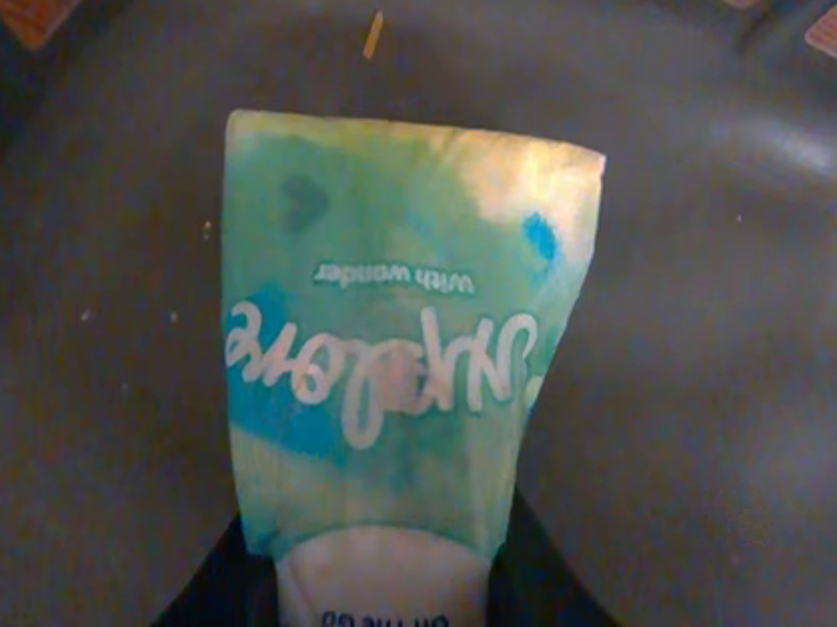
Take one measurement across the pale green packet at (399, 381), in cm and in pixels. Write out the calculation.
Real span ≈ 4.3 cm
Opposite edges: (389, 525), (417, 127)
Span in pixels = sqrt((417 - 389)^2 + (525 - 127)^2) = 399 px
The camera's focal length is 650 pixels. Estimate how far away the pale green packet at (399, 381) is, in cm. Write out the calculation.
Depth = focal length * real span / span in pixels = 650 * 4.3 / 399 = 7.0 cm
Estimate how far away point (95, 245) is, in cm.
10.5
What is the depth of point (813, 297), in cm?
11.4
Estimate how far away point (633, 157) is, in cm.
11.6
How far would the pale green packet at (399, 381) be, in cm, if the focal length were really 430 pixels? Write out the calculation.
Depth = focal length * real span / span in pixels = 430 * 4.3 / 399 = 4.6 cm
